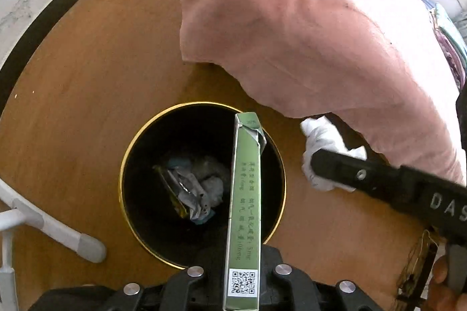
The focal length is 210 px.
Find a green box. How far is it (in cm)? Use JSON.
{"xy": [244, 204], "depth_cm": 8.1}
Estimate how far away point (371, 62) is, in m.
0.19
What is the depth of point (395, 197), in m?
0.07
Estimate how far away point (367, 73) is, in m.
0.20
